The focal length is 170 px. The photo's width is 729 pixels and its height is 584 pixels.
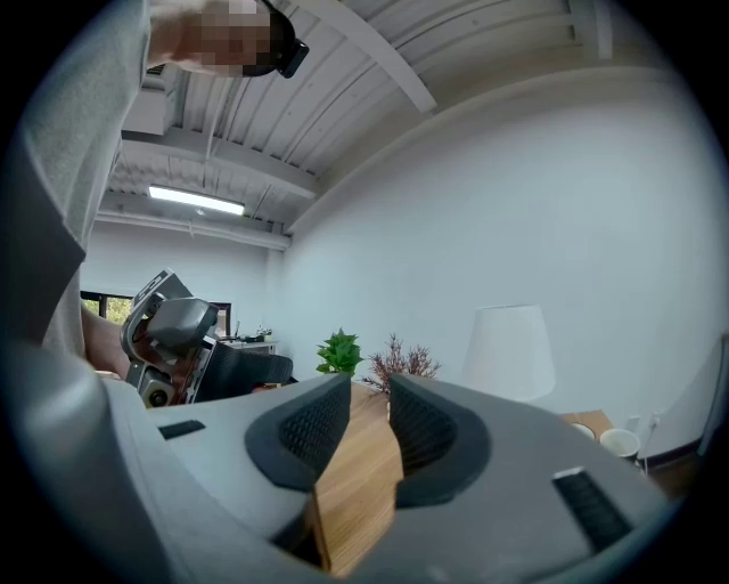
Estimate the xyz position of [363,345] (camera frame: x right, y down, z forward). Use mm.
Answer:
(-15, 531, 1589)

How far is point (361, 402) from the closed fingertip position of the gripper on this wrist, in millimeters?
677

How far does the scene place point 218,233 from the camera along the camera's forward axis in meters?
2.525

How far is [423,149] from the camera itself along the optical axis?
1.182m

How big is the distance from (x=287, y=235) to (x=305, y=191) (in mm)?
1609

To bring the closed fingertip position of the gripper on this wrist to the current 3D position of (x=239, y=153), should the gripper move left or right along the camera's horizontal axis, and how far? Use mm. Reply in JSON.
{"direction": "left", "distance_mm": 1455}

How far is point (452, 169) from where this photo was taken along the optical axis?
1009mm

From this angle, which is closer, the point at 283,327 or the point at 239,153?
the point at 239,153

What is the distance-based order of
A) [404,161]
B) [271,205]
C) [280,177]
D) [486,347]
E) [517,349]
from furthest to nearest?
1. [271,205]
2. [280,177]
3. [404,161]
4. [486,347]
5. [517,349]

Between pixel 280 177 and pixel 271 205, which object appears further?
pixel 271 205

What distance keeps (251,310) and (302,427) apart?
14.598ft

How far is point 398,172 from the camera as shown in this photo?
1369 millimetres

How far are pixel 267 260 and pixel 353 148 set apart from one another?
10.691 ft

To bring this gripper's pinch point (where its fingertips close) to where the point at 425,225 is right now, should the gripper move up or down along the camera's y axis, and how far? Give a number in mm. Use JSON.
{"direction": "up", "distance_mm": 523}

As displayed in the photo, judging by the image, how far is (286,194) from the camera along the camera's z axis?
8.314 ft

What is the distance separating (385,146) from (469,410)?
1.919 meters

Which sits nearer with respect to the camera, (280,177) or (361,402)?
(361,402)

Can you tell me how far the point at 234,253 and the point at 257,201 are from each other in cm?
149.2

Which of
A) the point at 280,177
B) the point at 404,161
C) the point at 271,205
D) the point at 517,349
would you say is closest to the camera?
the point at 517,349

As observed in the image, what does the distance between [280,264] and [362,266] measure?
275.6 centimetres

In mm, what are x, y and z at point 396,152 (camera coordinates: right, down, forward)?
(301, -1313, 1376)

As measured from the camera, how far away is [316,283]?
7.527ft

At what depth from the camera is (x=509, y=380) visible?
0.229m

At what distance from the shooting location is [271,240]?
320.9 cm

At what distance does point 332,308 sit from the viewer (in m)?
2.006

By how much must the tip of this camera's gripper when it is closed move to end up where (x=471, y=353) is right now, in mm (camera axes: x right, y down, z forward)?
(243, 90, 230)

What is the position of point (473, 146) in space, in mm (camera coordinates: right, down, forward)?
(764, -1011, 885)
